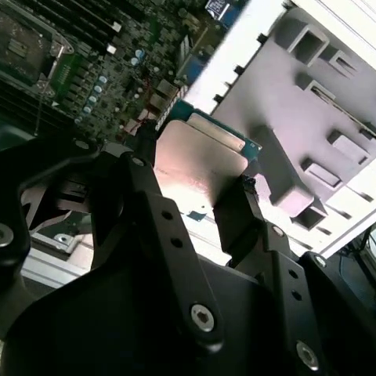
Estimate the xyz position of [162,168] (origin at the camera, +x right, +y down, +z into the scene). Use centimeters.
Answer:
(-1.2, -0.9, 14.2)

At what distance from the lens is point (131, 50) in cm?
32.3

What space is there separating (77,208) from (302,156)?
1.218ft

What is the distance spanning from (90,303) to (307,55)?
0.334 meters

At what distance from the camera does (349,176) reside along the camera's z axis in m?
0.441

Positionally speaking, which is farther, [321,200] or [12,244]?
[321,200]

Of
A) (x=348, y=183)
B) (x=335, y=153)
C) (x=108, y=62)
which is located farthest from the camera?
(x=348, y=183)

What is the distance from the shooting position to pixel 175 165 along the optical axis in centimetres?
14.2

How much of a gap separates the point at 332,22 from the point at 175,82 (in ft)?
0.586

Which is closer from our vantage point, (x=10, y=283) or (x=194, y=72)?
(x=10, y=283)

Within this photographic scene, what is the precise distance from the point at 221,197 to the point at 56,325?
0.108m

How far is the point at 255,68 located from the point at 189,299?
0.339 meters

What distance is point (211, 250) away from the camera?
1.727 ft

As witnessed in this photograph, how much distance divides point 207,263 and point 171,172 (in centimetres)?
6.5

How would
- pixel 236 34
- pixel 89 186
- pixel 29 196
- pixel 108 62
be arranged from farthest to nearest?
pixel 108 62, pixel 236 34, pixel 89 186, pixel 29 196

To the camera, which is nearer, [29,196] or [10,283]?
[10,283]

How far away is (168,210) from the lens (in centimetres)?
8.9

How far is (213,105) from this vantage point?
0.382 m

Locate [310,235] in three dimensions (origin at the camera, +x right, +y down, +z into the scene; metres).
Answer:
(0.196, 0.076, 0.511)

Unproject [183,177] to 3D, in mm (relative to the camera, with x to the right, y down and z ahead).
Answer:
(-3, -5, 145)

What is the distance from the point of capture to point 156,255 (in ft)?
0.239

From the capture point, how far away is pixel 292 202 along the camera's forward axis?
0.285 m

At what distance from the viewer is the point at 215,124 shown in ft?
0.452
